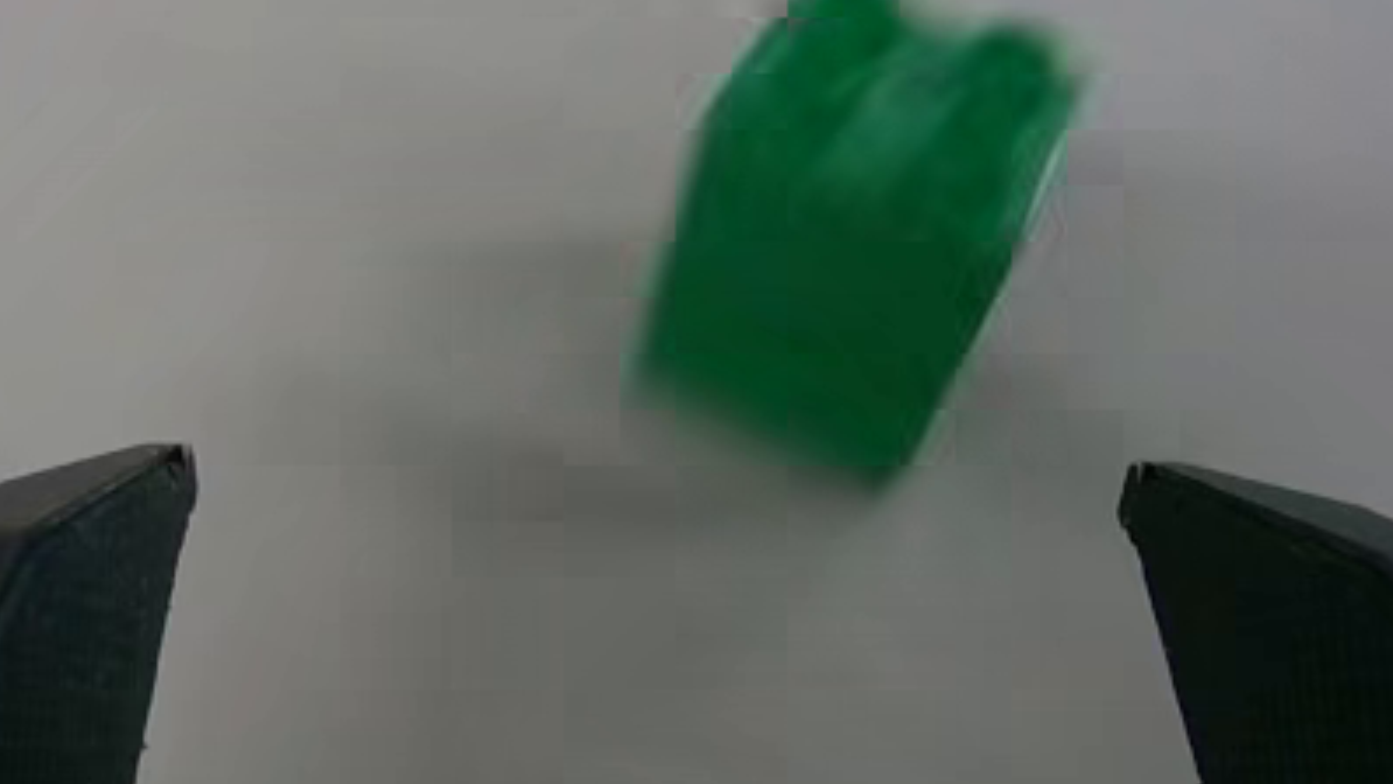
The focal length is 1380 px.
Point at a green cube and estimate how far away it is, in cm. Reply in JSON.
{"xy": [852, 215], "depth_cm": 13.0}
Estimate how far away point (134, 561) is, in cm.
8.7
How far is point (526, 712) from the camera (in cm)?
12.0
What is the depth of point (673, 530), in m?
0.14
